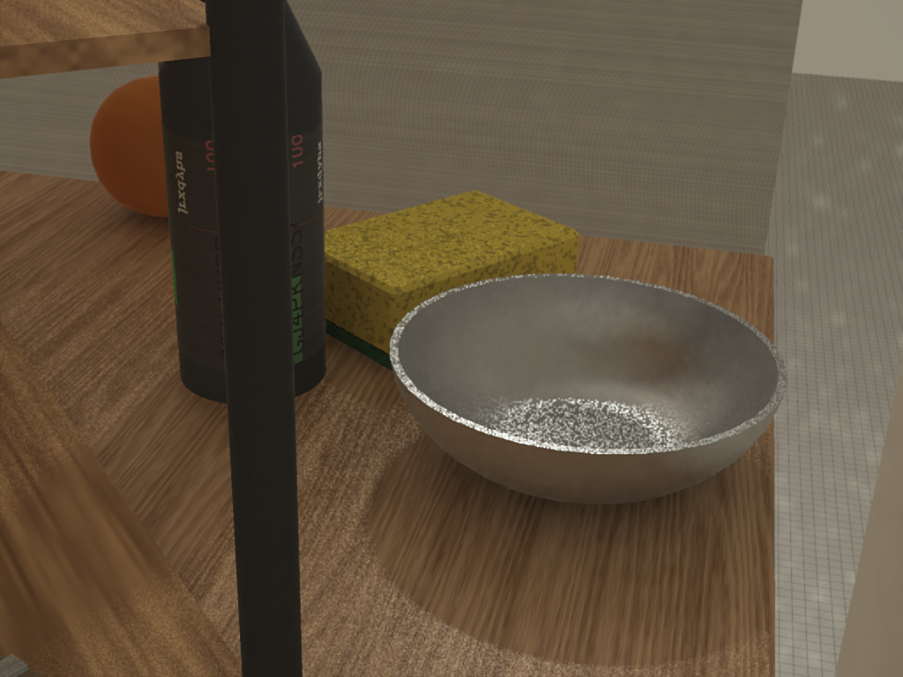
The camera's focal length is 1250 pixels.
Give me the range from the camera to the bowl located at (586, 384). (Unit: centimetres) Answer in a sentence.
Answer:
From where the picture was taken, the bowl located at (586, 384) is about 50.0 centimetres away.
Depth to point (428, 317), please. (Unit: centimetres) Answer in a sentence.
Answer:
From where the picture was taken, point (428, 317) is about 48.0 centimetres away.
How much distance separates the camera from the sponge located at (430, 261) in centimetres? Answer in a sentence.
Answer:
From the look of it, the sponge located at (430, 261) is 53.0 centimetres from the camera.
